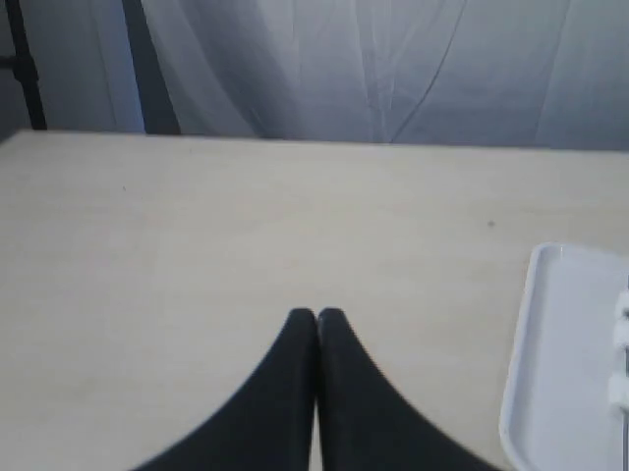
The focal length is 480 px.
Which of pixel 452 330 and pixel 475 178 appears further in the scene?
pixel 475 178

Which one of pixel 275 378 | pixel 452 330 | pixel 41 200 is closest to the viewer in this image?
pixel 275 378

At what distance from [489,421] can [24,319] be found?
1.154 feet

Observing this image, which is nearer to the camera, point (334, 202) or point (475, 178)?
point (334, 202)

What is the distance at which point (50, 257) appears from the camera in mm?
452

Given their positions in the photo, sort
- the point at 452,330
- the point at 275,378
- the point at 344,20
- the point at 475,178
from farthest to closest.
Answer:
the point at 344,20 > the point at 475,178 > the point at 452,330 > the point at 275,378

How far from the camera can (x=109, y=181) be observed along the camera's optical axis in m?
0.580

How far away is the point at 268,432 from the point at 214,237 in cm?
42.7

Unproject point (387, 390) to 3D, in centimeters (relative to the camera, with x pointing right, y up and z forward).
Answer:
(1.2, -2.9, 8.1)

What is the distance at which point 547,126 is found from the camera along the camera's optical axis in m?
0.782

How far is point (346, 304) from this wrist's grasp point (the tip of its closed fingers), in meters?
0.290

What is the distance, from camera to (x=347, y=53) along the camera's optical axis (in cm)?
76.6

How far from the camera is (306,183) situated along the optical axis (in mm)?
583

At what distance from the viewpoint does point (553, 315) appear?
39.4 cm

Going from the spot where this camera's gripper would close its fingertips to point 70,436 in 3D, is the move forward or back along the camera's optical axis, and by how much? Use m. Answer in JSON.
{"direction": "forward", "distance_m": 0.180}

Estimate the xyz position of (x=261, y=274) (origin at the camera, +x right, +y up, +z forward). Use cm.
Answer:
(-4.6, -5.5, 43.6)

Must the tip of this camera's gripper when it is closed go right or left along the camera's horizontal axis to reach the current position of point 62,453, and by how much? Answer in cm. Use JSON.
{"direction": "left", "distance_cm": 15.0}

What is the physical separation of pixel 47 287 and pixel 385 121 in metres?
0.571

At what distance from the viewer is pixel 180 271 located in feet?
1.437

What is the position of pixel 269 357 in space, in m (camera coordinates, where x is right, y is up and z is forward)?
(-0.008, -0.027, 0.091)

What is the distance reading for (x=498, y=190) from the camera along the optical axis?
1.888 feet

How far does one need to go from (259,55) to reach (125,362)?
0.578 m

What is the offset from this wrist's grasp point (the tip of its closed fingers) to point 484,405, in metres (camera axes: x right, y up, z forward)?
(0.112, -0.096, 0.205)

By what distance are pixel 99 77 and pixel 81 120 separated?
0.315 feet

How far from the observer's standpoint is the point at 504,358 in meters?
0.359

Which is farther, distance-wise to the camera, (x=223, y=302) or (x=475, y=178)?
(x=475, y=178)

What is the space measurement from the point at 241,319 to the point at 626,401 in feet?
0.905
